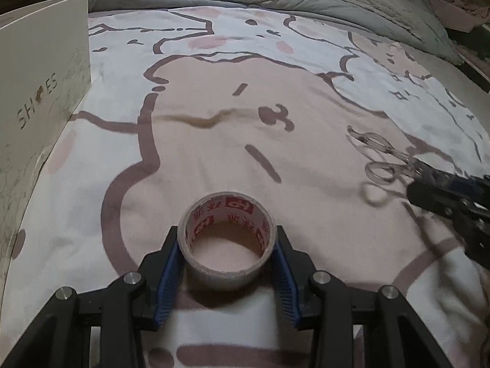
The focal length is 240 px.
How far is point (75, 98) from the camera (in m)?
0.202
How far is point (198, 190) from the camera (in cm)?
14.3
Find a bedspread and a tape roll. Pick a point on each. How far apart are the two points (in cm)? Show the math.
Bedspread: at (199, 100), depth ~ 21.1 cm
Tape roll: at (234, 219), depth ~ 12.1 cm
Offset in the image plane ~ 9.5 cm
Depth offset = 21.1 - 12.1 = 9.0 cm
Straight-line distance = sqrt(offset in the image plane**2 + depth offset**2) = sqrt(9.5**2 + 9.0**2) = 13.1 cm
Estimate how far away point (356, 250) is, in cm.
11.6
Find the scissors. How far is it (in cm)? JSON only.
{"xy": [381, 172], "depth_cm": 16.1}
